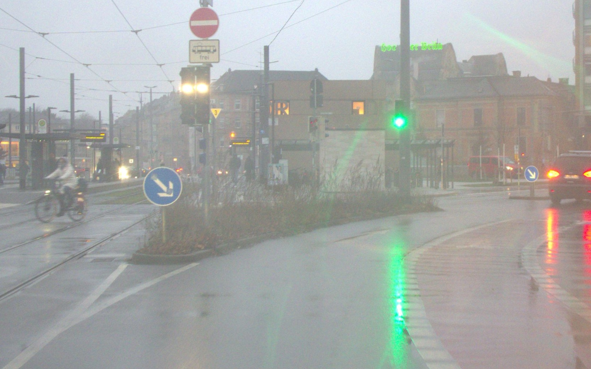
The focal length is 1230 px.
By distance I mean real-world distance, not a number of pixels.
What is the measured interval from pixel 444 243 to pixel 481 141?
403cm

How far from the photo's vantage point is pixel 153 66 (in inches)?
908

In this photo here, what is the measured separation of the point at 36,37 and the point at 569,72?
3018cm

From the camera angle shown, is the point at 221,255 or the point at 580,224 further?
the point at 580,224

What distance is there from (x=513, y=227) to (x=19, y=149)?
29914mm

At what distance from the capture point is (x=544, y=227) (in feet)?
149

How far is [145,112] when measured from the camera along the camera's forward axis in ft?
61.7

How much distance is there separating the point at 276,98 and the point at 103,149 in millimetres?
2769

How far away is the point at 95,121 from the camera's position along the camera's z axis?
1877 centimetres

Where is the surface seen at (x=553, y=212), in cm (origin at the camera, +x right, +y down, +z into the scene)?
(955, 101, 4551)

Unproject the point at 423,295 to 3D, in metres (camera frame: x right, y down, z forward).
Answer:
(1.58, 1.36, 15.15)

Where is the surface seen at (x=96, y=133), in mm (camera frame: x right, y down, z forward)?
(-3033, -775, 18690)

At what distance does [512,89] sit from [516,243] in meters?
5.70

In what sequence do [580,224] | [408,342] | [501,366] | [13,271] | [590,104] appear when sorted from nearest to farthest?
1. [501,366]
2. [408,342]
3. [13,271]
4. [580,224]
5. [590,104]

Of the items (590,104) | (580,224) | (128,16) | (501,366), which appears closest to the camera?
(501,366)

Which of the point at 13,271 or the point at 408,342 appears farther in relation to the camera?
the point at 13,271

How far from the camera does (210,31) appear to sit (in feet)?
75.8

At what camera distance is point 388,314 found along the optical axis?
18.6 metres

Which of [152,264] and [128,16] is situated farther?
[128,16]

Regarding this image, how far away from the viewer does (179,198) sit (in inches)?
743

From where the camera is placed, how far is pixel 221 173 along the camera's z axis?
1889 centimetres

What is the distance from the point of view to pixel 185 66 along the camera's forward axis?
23145 mm

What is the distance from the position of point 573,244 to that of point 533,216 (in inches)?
70.2
